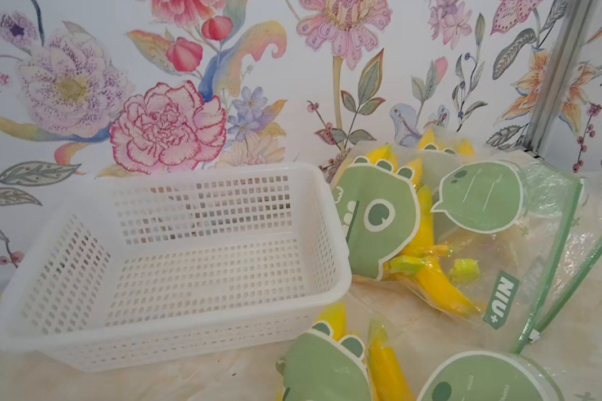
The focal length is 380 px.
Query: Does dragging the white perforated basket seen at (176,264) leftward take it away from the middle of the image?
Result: yes
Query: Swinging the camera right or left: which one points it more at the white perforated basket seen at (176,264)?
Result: left
